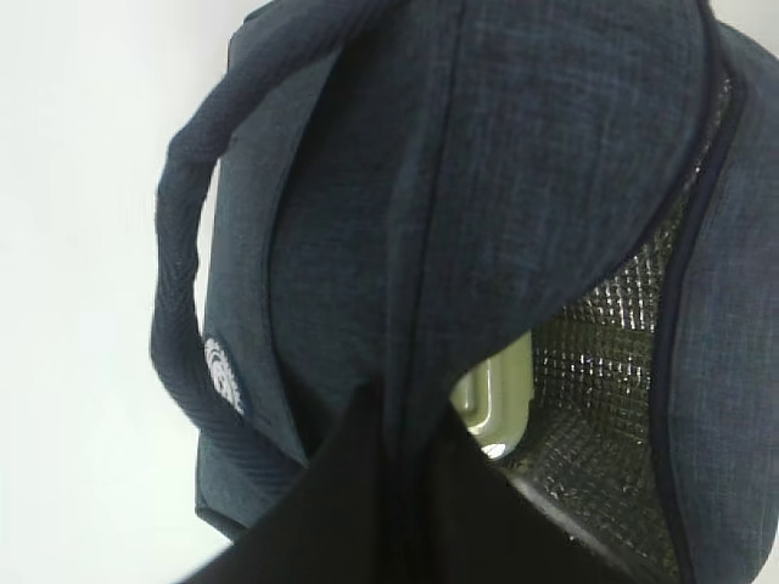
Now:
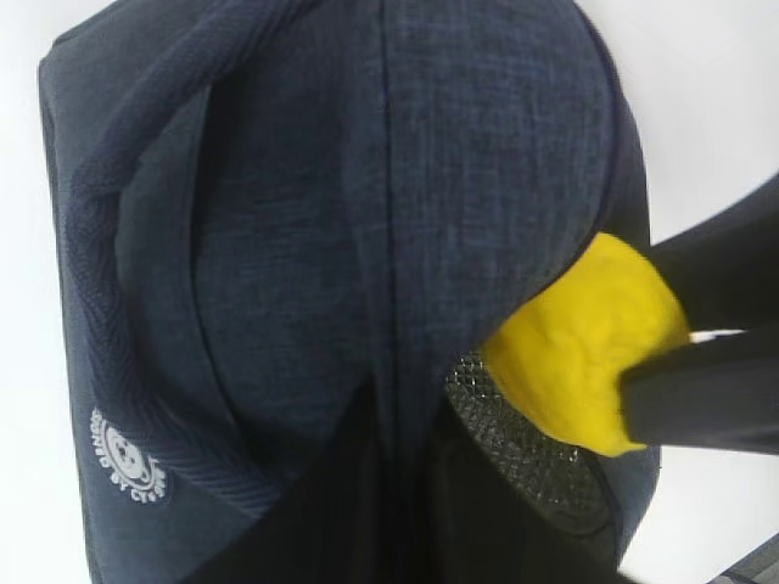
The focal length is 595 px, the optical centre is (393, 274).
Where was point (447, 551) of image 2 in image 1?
on the gripper
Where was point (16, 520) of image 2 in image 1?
[187, 456]
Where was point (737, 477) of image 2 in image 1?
out of view
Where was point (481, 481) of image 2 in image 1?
on the gripper
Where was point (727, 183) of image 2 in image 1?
out of view
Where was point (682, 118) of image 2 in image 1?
out of view
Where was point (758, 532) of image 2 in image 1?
out of view
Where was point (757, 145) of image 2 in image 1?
out of view
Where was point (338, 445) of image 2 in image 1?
on the gripper
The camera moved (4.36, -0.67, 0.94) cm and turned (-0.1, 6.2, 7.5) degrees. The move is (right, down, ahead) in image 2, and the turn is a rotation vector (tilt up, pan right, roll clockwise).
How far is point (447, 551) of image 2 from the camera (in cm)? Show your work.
Same point in image 1: it moves with the camera, so can't triangulate
Depth by eye ≈ 6.6 cm
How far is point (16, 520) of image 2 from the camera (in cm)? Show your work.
Same point in image 1: (187, 456)
Lens distortion: small
Without the rotation = (187, 456) rotated by (0.1, -6.2, -7.5) degrees = (139, 493)
Disparity in x = 139 - 16 = 123 px
Pixels from centre = 139 - 393 = -254 px
Depth = (focal length × move right - pixels from centre × move ahead) / disparity = (595 × 4.36 - (-254) × 0.94) / 123 = (2594.2 - (-238.76)) / 123 = 2832.96 / 123 = 23.0 cm
